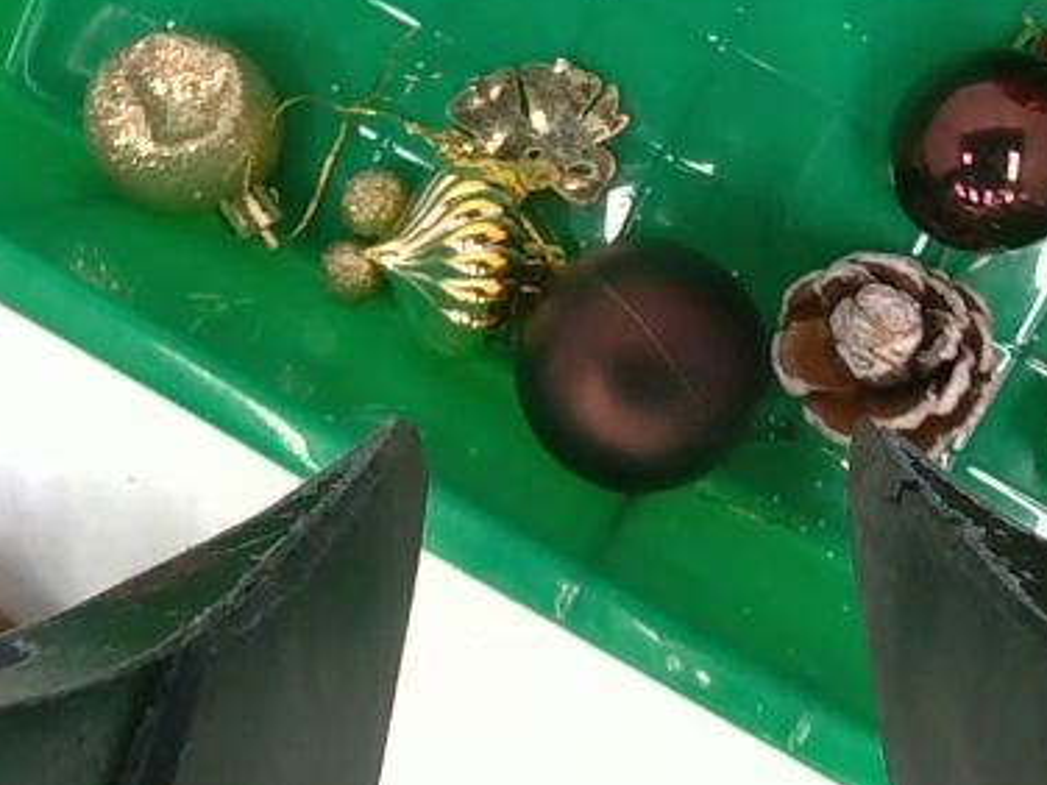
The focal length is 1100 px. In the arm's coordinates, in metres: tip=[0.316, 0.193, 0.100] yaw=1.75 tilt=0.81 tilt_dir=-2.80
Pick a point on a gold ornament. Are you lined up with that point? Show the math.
Gold ornament: pixel (179, 109)
Where the gripper would land, going straight down: (679, 401)
Offset right in the picture ≈ -0.099 m
Offset up in the picture ≈ 0.050 m
Picture right, in the arm's axes = (cos(yaw), sin(yaw)) = (cos(1.75), sin(1.75)) = (-0.178, 0.984)
Picture up, in the arm's axes = (-sin(yaw), cos(yaw)) = (-0.984, -0.178)
Move = offset right × picture right + offset up × picture up = -0.099 × (-0.178, 0.984) + 0.050 × (-0.984, -0.178) = (-0.032, -0.106) m
New position = tip + move = (0.316, 0.193) + (-0.032, -0.106) = (0.284, 0.087) m
Distance to move = √((-0.032)² + (-0.106)²) = 0.111 m
Lined up (within 0.02 m)? 0.111 ≥ 0.02, so no
